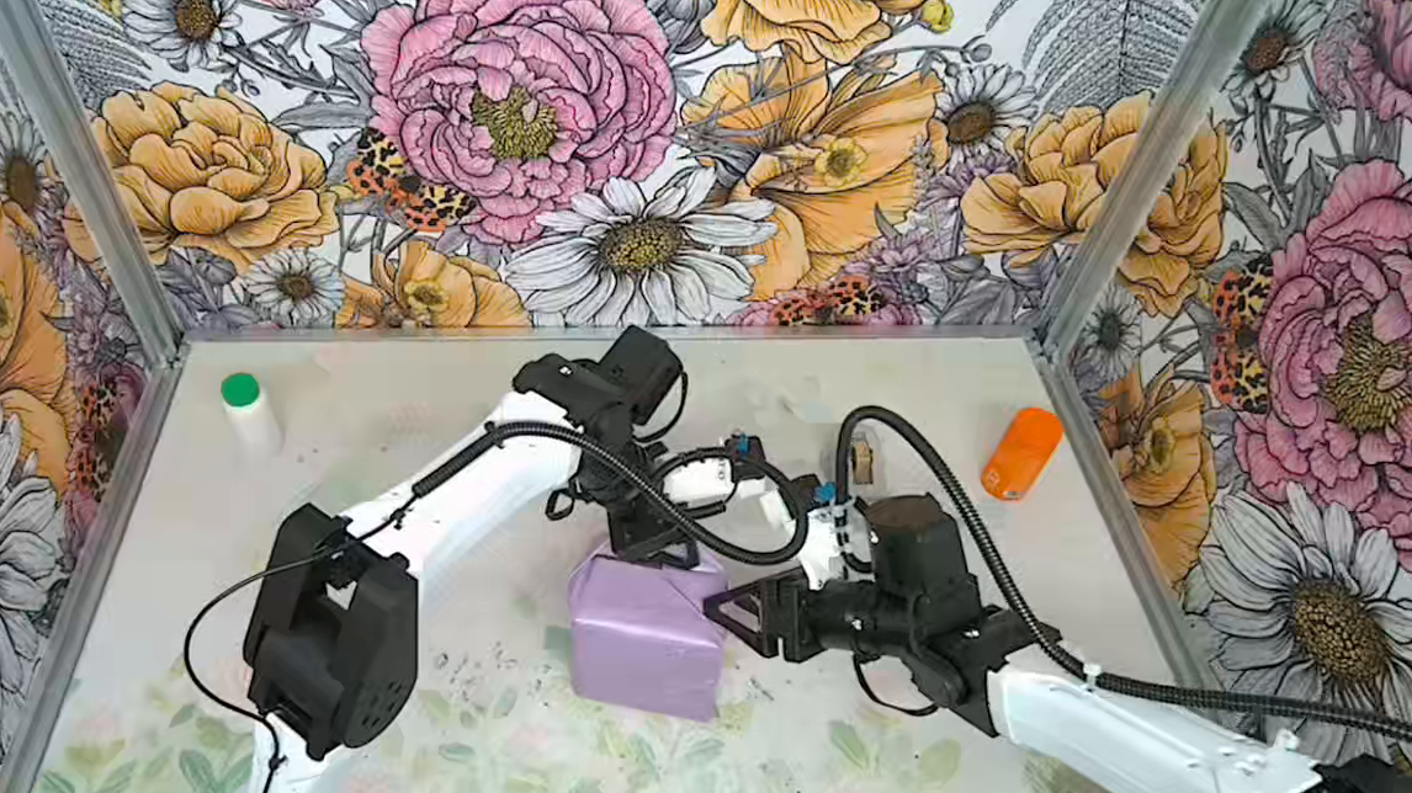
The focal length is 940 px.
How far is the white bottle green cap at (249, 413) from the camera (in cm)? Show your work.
Endpoints: (234, 368), (264, 458)
True size: about 11.2 cm
Apparent size = sqrt((264 - 234)^2 + (458 - 368)^2) = 95 px
Distance = focal length * true size / apparent size = 940 * 11.2 / 95 = 110.8 cm
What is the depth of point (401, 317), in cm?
127.5
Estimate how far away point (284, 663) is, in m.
0.56
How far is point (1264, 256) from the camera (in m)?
0.92
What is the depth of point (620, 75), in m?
1.01
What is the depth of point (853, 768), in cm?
87.8
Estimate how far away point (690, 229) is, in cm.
116.5
